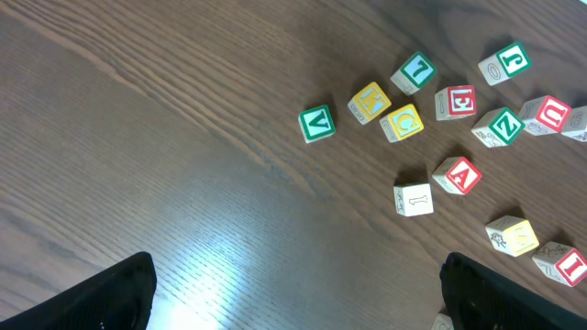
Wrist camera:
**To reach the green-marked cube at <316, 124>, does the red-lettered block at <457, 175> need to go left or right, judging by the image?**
left

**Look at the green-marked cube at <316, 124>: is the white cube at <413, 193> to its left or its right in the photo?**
right

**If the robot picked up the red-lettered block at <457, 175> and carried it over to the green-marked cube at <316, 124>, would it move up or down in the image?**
up

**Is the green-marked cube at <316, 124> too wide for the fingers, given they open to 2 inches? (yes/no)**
no

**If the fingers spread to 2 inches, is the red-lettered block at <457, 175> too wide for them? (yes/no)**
no

